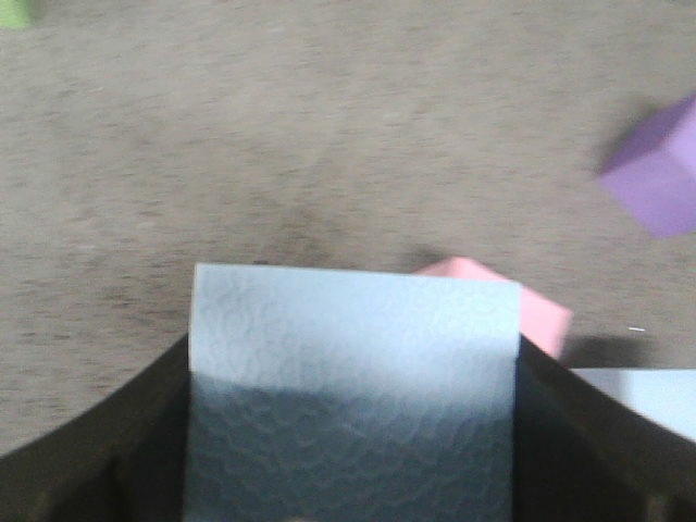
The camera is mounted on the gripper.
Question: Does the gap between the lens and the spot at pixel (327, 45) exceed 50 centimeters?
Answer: no

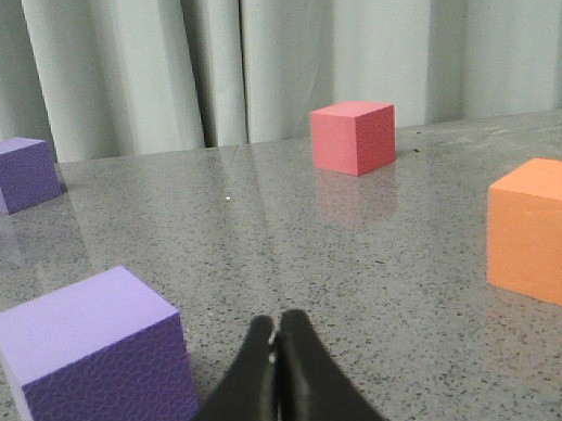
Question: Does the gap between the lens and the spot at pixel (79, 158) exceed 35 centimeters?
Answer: yes

